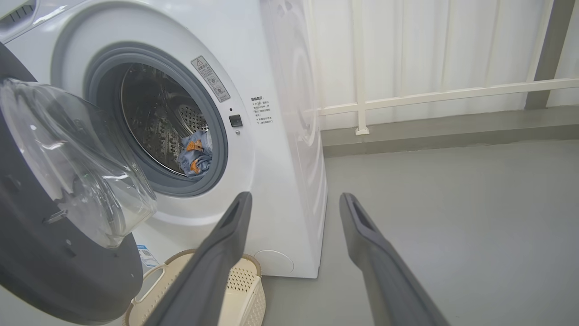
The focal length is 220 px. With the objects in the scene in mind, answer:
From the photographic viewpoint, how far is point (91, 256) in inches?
10.34

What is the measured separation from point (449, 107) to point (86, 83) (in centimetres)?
157.3

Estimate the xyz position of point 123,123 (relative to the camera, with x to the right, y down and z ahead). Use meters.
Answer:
(-0.420, -0.149, 0.564)

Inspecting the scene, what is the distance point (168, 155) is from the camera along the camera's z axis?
2.073 feet

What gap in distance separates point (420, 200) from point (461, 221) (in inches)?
5.95

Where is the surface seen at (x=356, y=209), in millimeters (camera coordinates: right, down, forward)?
(31, 13, 98)

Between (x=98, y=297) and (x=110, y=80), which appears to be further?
(x=110, y=80)

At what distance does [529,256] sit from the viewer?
1.778 feet

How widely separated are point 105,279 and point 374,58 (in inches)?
53.62

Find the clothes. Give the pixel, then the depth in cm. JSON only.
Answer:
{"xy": [196, 154], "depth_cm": 55.7}

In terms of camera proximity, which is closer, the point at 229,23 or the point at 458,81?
the point at 229,23

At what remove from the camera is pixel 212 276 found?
0.217ft

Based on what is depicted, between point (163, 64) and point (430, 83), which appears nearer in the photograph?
point (163, 64)

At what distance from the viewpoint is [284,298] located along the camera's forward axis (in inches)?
23.48

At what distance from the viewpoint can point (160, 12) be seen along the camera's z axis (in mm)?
333

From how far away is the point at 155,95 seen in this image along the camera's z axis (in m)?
0.562

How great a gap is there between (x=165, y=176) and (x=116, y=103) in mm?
207

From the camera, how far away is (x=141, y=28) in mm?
365
